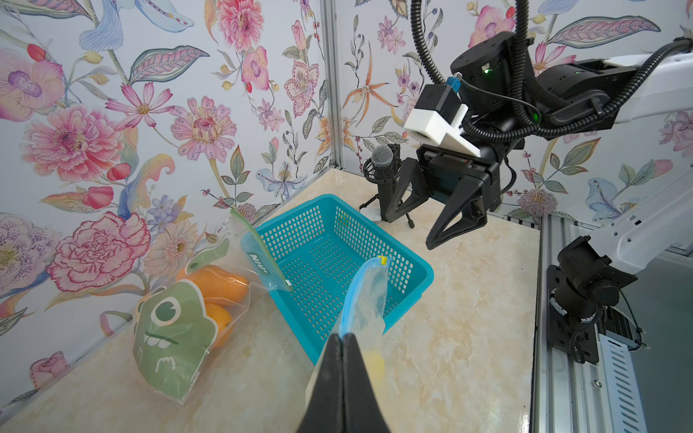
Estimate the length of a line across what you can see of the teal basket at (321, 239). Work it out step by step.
Real size ≈ 26.5 cm
Edge pixels: (274, 301), (398, 241)
Apparent size = sqrt((398 - 274)^2 + (301 - 241)^2) = 138 px
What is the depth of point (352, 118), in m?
0.93
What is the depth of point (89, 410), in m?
0.40
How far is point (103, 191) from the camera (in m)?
0.44
